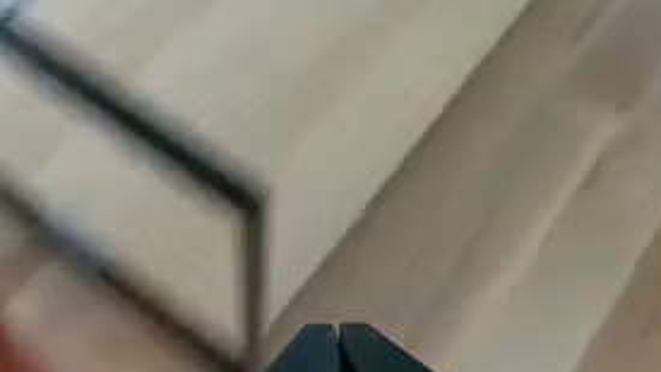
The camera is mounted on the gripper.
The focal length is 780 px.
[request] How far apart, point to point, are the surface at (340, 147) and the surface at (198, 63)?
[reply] 3.2 in
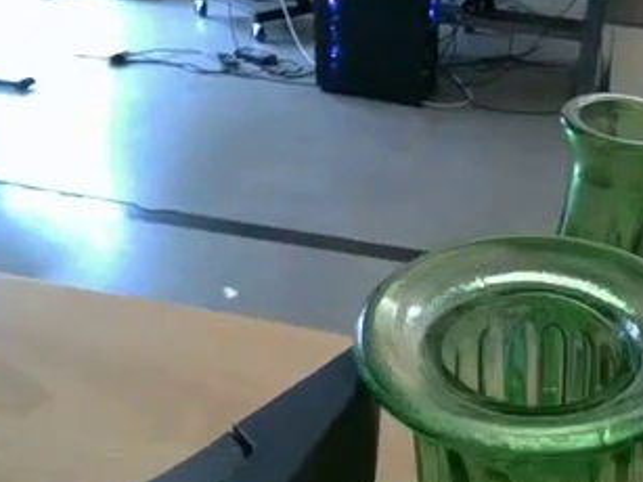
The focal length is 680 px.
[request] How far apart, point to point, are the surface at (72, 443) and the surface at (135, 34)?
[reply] 142.3 in
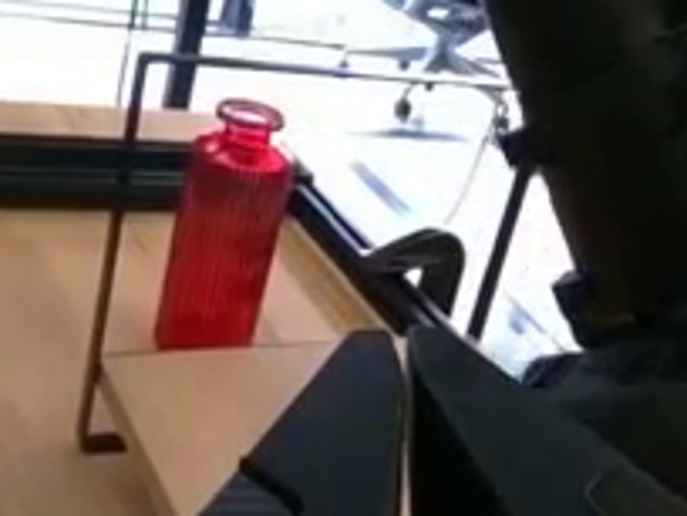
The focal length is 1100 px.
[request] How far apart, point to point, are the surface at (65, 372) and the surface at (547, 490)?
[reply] 19.2 in
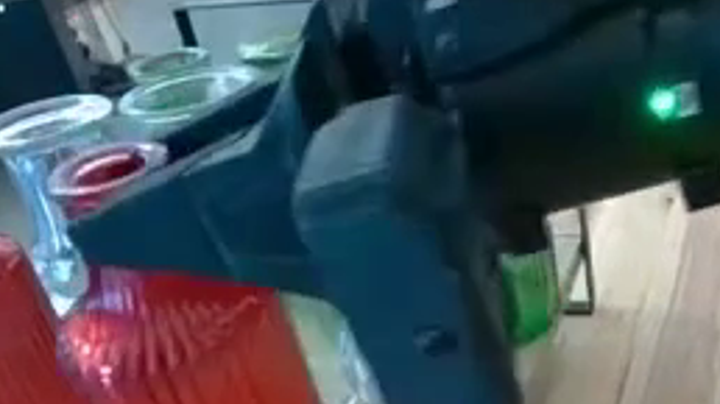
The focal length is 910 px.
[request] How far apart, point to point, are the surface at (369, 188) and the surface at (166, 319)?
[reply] 5.9 in
